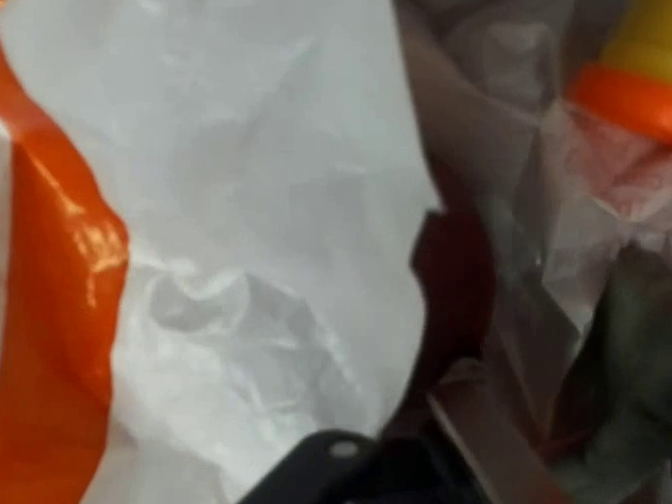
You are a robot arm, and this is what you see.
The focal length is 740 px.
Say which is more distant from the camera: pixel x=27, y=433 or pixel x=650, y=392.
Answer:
Pixel x=27, y=433.
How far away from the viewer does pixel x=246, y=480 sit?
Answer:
135 mm.
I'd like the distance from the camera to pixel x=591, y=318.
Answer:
133 mm.
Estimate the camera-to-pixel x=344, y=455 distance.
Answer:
114 mm.
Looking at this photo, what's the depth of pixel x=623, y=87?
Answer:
122 mm.
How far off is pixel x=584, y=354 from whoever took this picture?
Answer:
134 mm.
